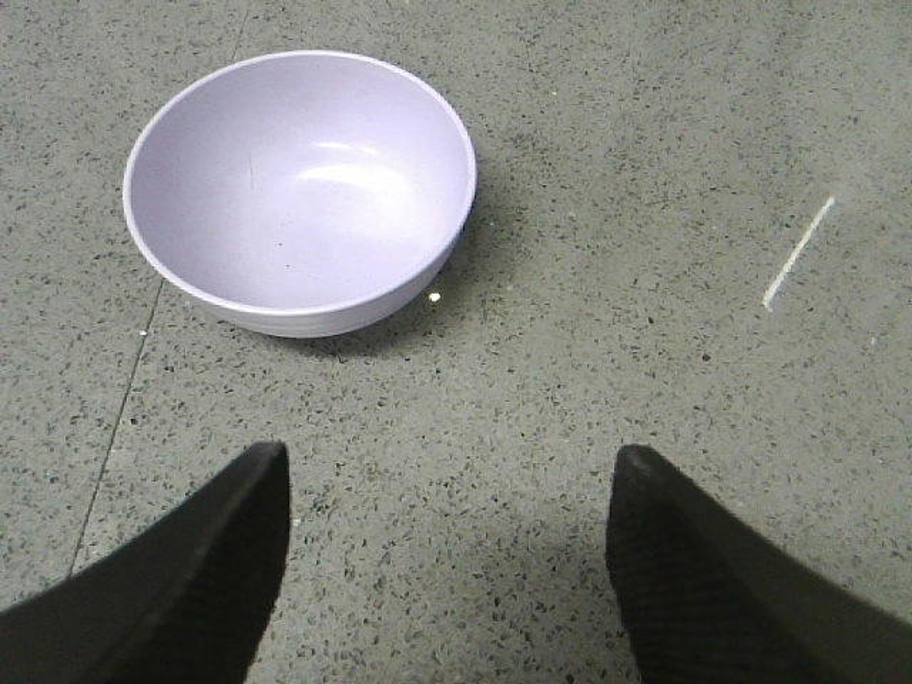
Q1. What's the fingertip-to-target distance if the target is the bowl at (x=299, y=188)?
a: 0.331 metres
b: 0.235 metres
c: 0.118 metres
d: 0.166 metres
A1. b

